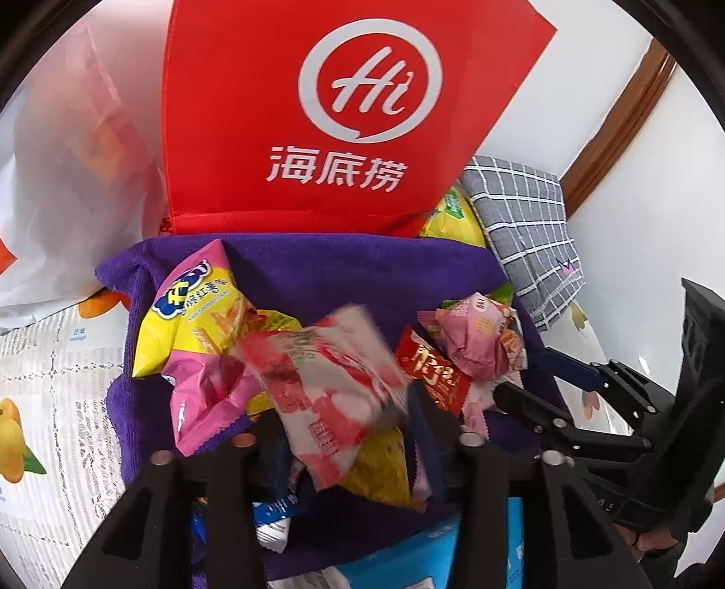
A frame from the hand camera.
Q1. What's the 3D distance the point at x=489, y=268 to the point at x=387, y=99? No need to be exact. Don't use digits.
A1. Twenty-one centimetres.

Q2. 9.1 centimetres — is the point at x=405, y=203 closer than that to the camera? (yes/no)
A2. No.

Q3. Distance from camera to the point at x=387, y=99: does it exceed 10 centimetres? (yes/no)
A3. Yes.

Q4. Please compute the straight-line distance between the point at x=294, y=511 and the point at x=275, y=157. No need to be exact. Don't use digits.
A4. Nineteen centimetres.

